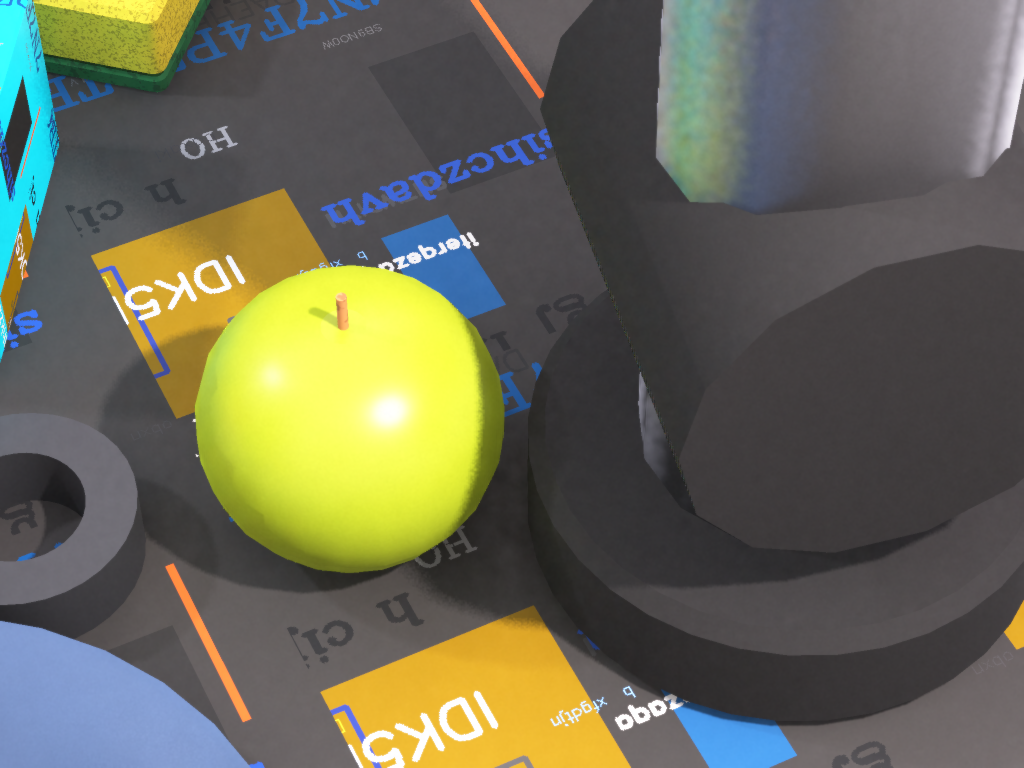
1. What's the depth of the spot at pixel (730, 530) in this frame in mm?
571
2. Along the viewing direction, how far away is the spot at pixel (621, 492) in mm?
624
3. Is the camera more than 1000 mm away from the spot at pixel (302, 389)?
no
4. Depth to the spot at pixel (650, 508), please. Measure in mm.
622
5. Depth reading at the spot at pixel (357, 659) in mm?
637
6. how far away is the spot at pixel (828, 453) from the camera in this shot
Measure in mm.
559
7. Need depth of the spot at pixel (987, 484) from the camera. Measure in mm.
584
8. How far is the spot at pixel (828, 453) away from the spot at pixel (650, 508) in mm?
72
